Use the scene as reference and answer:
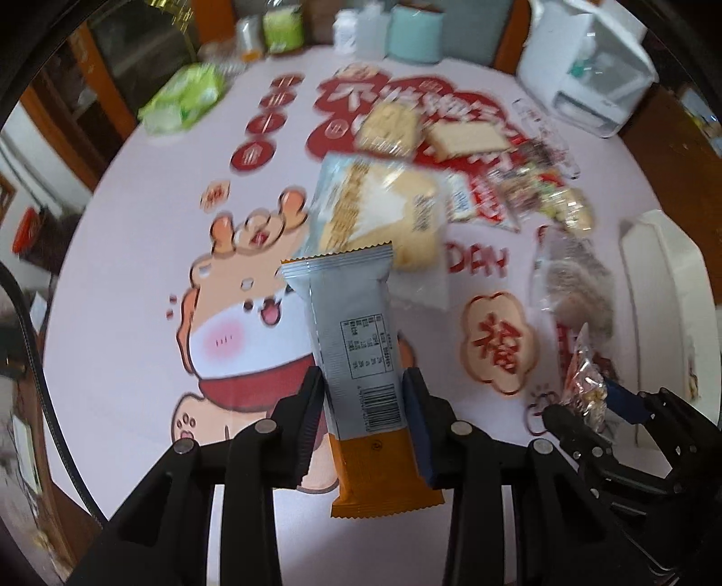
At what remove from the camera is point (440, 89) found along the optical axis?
345 millimetres

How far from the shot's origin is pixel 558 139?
0.333 metres

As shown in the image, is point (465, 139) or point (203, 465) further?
point (465, 139)

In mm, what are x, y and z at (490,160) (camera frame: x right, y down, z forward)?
(169, -187, 292)

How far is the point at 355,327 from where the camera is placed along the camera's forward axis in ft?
0.383

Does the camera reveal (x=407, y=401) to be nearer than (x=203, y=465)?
No

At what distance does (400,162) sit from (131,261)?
32.0 cm

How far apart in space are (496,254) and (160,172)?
427mm

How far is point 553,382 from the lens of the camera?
0.210m

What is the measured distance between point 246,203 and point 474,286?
0.238 metres

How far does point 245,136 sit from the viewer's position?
290 mm

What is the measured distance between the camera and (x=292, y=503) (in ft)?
0.575

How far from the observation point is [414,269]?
238 mm

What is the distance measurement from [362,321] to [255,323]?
0.135m

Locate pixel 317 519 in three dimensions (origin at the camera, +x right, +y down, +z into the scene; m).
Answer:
(-0.033, 0.170, 0.172)

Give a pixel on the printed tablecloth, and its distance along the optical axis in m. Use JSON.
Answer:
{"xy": [136, 280], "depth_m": 0.226}

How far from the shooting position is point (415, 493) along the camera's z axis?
9.8 cm

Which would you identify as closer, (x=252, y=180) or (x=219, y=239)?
(x=219, y=239)
